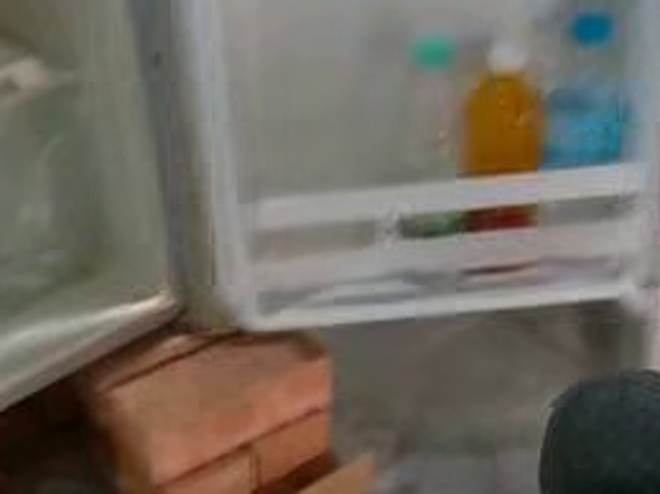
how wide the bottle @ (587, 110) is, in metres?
0.055 m
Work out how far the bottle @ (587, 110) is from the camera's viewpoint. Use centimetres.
83.8 cm
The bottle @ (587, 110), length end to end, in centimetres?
11.6 cm
